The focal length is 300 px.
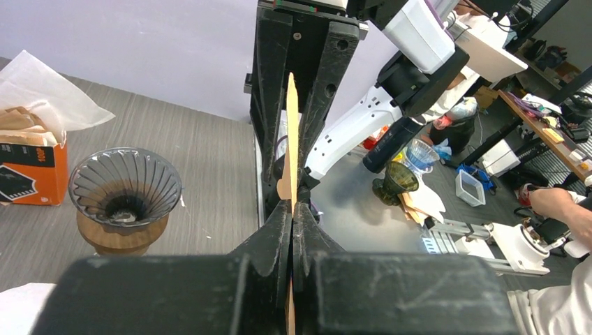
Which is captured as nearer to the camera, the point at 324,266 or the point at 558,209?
the point at 324,266

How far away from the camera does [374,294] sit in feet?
0.103

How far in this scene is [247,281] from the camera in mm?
39

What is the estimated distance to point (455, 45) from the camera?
43.9 cm

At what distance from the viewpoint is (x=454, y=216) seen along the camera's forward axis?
2590 mm

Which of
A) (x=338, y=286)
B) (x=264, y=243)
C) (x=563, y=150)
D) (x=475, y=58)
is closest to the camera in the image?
(x=338, y=286)

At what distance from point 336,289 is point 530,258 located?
113.4 cm

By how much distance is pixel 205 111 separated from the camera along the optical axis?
809 mm

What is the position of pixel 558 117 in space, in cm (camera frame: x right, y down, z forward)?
(244.9, -48.2, 277.7)

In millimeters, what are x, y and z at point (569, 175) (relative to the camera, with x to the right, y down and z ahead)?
(2863, 64, 3123)

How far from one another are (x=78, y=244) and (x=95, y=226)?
185 mm

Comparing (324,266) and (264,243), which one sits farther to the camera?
(264,243)

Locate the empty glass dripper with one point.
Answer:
(126, 187)

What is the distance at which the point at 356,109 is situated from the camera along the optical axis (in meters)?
0.530

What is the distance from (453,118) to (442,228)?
9.032ft

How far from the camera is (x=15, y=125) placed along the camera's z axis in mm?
381

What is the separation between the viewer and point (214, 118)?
776mm

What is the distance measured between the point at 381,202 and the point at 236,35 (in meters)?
0.567
